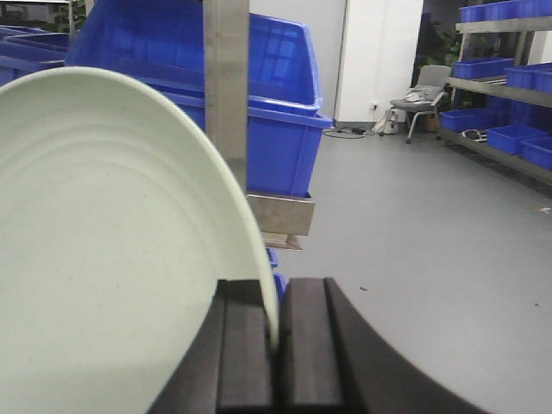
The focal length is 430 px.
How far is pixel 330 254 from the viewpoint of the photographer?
216.0 centimetres

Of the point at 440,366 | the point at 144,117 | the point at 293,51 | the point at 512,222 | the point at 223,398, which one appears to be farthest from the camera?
the point at 512,222

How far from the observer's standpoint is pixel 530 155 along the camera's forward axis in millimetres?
3031

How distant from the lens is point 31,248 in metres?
0.180

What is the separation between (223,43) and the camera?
595 millimetres

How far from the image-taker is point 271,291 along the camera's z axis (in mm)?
106

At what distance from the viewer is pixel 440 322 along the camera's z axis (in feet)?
5.395

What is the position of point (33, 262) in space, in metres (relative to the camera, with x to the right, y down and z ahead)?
(-0.099, 0.028, 0.180)

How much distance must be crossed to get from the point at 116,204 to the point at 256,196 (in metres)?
0.565

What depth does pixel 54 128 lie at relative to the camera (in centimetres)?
16.8

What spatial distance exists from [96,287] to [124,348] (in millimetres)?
26

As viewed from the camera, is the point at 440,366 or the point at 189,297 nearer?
the point at 189,297

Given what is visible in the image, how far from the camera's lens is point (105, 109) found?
15.7 centimetres

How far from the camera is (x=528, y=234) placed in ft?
7.825

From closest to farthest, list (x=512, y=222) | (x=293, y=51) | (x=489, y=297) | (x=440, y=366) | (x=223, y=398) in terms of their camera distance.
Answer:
(x=223, y=398), (x=293, y=51), (x=440, y=366), (x=489, y=297), (x=512, y=222)

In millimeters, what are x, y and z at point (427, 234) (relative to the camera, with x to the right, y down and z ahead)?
(847, 221, 2382)

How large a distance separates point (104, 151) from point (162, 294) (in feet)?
0.194

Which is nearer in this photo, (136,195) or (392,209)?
(136,195)

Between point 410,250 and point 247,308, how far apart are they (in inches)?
87.45

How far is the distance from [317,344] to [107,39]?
902 mm

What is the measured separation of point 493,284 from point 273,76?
146.9cm

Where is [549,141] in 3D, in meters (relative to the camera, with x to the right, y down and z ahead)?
(1.980, -0.383, 3.110)

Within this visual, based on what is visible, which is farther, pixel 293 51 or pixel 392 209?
pixel 392 209
